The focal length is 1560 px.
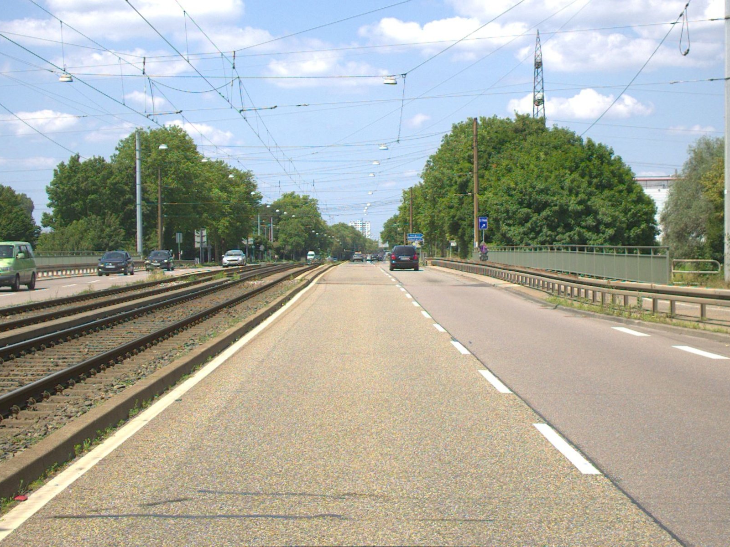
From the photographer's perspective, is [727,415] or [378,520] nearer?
[378,520]

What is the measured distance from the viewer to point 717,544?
7949 millimetres

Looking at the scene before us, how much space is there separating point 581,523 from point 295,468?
2538mm

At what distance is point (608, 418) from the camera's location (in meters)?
13.8

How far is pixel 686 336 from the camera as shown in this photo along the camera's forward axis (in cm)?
2707

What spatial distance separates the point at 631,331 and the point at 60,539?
21733mm

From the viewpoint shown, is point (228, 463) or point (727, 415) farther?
point (727, 415)

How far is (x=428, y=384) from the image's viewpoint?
17.0 meters

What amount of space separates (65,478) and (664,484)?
12.4 feet

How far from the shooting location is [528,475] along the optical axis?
33.6 feet

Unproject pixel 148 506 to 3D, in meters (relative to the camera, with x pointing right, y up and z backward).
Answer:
(-1.24, -1.32, -8.93)

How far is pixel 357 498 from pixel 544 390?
7442mm

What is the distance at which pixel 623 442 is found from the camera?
1212cm

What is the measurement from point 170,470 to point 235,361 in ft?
31.8

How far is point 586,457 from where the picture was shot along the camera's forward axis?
440 inches

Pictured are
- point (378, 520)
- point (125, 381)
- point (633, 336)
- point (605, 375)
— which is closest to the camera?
point (378, 520)

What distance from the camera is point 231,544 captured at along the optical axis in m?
7.78

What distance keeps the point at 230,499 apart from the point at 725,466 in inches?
145

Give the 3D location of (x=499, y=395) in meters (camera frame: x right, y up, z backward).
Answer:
(1.37, -1.23, -15.84)

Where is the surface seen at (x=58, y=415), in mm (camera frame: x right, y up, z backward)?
(-2567, -1182, -13075)

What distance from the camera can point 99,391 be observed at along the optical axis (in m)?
15.3

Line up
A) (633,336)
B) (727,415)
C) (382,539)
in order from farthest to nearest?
(633,336), (727,415), (382,539)

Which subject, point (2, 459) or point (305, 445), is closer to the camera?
point (2, 459)
